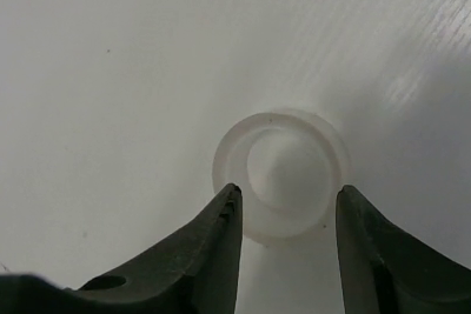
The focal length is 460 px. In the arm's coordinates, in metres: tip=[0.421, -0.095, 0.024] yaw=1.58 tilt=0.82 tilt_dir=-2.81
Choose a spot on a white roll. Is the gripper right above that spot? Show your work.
White roll: at (280, 174)
Going straight down, the gripper lands at: (320, 176)
Error right in the picture ~ -0.017 m
Error up in the picture ~ -0.001 m
Picture right, in the arm's axes = (cos(yaw), sin(yaw)) = (cos(1.58), sin(1.58)) = (-0.009, 1.000)
Picture up, in the arm's axes = (-sin(yaw), cos(yaw)) = (-1.000, -0.009)
Move = error right * picture right + error up * picture up = -0.017 * (-0.009, 1.000) + (-0.001) * (-1.000, -0.009) = (0.001, -0.017) m
Goal = tip + move = (0.421, -0.095) + (0.001, -0.017) = (0.422, -0.112) m
Length of the move = sqrt(0.001**2 + (-0.017)**2) = 0.017 m
Lined up (within 0.02 m)? 0.017 < 0.02, so yes
